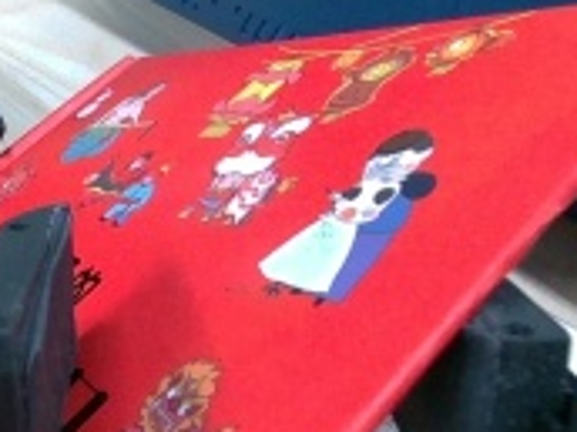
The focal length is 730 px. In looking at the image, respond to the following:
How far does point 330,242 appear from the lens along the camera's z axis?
0.094 m

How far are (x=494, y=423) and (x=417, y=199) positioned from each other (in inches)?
1.08

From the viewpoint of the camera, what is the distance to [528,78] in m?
0.101

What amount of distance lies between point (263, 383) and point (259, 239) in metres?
0.029

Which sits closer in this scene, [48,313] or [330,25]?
[48,313]

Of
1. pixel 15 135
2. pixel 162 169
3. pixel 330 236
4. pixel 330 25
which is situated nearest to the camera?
pixel 330 236

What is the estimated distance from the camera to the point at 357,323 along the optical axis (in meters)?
0.080

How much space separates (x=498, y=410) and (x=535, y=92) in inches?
1.64

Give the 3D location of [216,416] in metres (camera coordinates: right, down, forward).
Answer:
(-0.008, 0.022, 0.078)

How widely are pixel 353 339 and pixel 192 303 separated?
0.027 m

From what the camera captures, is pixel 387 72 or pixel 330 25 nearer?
pixel 387 72

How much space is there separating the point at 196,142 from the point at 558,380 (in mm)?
108

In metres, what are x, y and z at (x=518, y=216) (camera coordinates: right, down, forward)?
(0.024, 0.000, 0.082)

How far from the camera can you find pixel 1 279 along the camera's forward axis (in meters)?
0.077

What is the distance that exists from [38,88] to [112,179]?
0.350ft

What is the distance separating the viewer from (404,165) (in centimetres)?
9.9

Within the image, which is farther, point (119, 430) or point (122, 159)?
point (122, 159)

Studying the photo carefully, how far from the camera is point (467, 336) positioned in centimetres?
8.0

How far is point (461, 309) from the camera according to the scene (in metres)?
0.076

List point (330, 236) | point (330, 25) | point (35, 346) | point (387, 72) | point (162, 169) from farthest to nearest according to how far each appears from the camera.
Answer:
1. point (330, 25)
2. point (162, 169)
3. point (387, 72)
4. point (330, 236)
5. point (35, 346)

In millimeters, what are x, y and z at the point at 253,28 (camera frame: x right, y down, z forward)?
(-12, -62, 245)

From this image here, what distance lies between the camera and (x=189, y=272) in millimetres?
108

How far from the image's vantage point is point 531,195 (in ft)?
0.274
